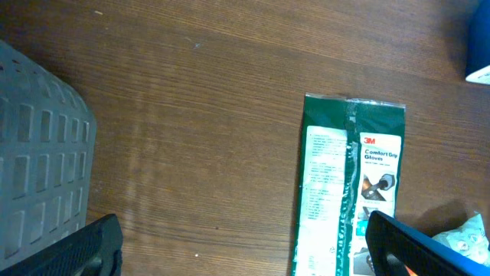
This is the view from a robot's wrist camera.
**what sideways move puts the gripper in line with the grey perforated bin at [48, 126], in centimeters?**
16.2cm to the left.

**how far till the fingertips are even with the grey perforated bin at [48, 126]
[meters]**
~0.115m.

